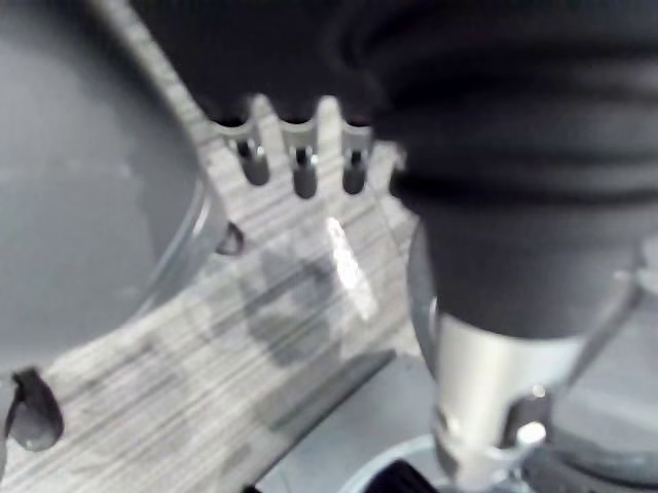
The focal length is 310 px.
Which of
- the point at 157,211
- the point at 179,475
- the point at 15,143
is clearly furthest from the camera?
the point at 179,475

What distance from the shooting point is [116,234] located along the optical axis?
0.310ft

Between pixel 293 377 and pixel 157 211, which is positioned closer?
pixel 157 211

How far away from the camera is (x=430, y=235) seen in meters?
0.061

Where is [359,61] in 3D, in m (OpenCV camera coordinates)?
(0.004, -0.037, 0.059)

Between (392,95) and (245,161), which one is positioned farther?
(245,161)

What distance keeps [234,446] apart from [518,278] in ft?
2.382

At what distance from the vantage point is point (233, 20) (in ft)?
0.211

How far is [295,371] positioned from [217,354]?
17.1 centimetres

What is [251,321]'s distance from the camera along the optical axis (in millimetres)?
627

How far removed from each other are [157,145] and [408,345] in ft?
2.611

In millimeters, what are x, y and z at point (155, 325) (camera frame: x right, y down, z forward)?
(-324, 124, 552)

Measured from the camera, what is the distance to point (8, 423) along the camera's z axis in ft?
1.382

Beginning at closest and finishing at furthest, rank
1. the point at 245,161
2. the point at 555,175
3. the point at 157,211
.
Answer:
the point at 555,175 < the point at 157,211 < the point at 245,161

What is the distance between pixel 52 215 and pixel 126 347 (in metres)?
0.565

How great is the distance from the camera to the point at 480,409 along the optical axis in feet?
0.226

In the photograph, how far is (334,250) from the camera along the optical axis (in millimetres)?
702

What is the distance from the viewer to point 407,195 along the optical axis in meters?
0.061

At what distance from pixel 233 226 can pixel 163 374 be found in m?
0.298

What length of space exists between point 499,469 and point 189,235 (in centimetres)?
12.1

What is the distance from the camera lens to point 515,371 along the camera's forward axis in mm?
61

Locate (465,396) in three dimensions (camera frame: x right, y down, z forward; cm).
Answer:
(2.9, 3.2, 7.1)
